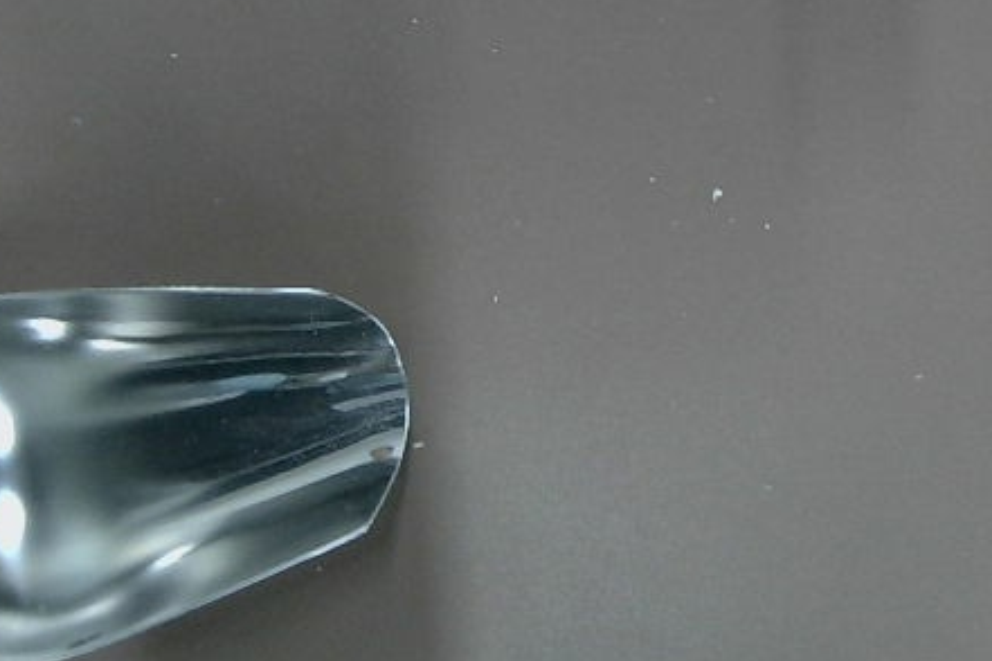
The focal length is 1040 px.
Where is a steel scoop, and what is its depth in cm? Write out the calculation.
Position in the image: (109, 471)
Edges: (133, 288), (133, 635)
Apparent size = 635 - 288 = 347 px
True size ≈ 9.5 cm
Distance from the camera = focal length * true size / apparent size = 1040 * 9.5 / 347 = 28.5 cm
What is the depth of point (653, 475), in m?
0.309
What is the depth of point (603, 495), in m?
0.309
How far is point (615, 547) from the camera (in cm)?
31.1
